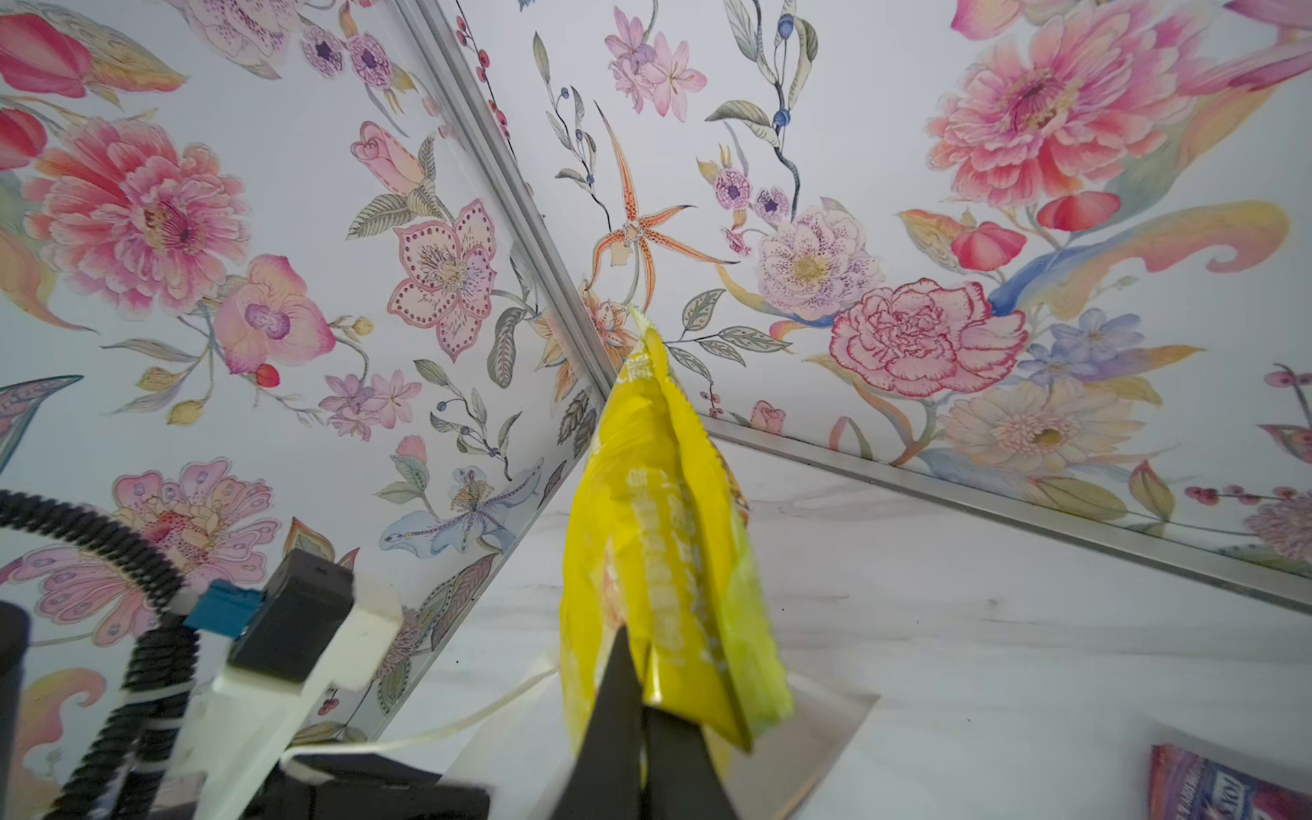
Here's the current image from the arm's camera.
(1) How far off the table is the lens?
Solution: It's 48.8 cm up.
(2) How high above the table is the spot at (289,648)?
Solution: Its height is 36.6 cm.
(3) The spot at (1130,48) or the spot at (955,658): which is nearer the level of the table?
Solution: The spot at (955,658) is lower.
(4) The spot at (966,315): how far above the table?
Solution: Its height is 18.5 cm.
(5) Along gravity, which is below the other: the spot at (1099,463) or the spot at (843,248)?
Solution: The spot at (1099,463) is lower.
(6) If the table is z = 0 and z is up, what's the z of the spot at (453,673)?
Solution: It's 0.0 cm up.
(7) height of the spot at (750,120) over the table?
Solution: It's 36.0 cm up.
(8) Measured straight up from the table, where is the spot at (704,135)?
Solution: Its height is 35.4 cm.
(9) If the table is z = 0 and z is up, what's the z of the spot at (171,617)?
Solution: It's 39.2 cm up.
